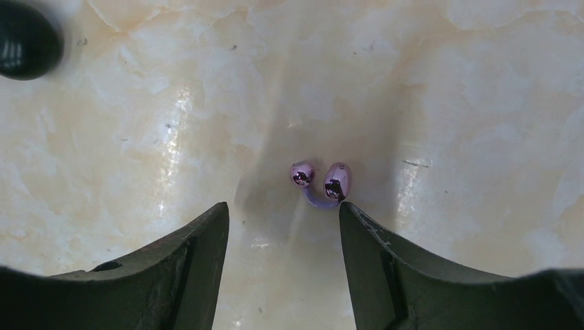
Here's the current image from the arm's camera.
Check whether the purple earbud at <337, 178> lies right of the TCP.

Yes

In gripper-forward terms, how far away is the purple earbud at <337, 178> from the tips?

Approx. 6mm.

